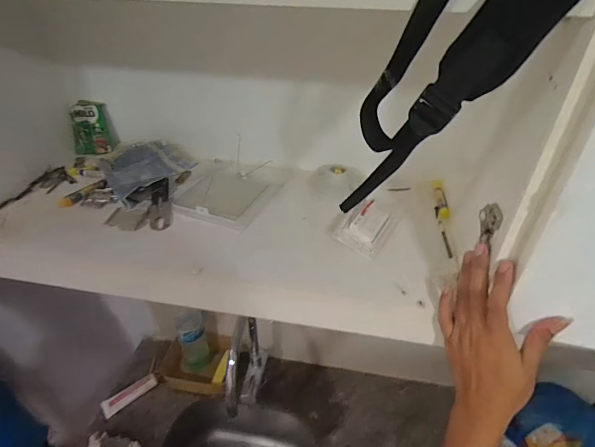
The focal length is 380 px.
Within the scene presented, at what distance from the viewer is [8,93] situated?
0.644m

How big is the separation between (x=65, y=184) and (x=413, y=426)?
3.260ft

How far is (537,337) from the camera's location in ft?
1.290

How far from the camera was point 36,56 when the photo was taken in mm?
663

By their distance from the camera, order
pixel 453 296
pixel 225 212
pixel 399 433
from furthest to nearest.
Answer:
pixel 399 433, pixel 225 212, pixel 453 296

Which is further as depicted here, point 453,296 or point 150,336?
point 150,336

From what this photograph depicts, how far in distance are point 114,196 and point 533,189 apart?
604mm

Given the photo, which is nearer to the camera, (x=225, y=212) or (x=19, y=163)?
(x=225, y=212)

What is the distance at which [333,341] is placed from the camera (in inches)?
44.57

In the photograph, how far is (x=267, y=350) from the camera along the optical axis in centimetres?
109.9

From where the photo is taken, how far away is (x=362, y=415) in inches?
40.89

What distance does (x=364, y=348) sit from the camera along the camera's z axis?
44.40 inches

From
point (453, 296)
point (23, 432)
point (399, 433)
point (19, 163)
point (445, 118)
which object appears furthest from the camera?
point (23, 432)

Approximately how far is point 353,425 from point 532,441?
1.391ft

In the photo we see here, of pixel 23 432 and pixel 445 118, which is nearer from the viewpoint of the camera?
pixel 445 118

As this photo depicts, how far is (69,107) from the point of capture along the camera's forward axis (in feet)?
2.432

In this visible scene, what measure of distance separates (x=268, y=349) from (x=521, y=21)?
1.006 m

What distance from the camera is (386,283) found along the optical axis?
1.689 feet

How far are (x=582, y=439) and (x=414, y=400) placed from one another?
0.374 metres

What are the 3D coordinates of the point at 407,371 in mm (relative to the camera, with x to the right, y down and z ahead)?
(319, 429, 1096)

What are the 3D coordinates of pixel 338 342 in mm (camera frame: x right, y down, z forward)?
(123, 357, 1133)

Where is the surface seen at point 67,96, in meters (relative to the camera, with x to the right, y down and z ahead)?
(-0.443, -0.244, 0.732)

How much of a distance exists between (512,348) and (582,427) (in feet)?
2.301
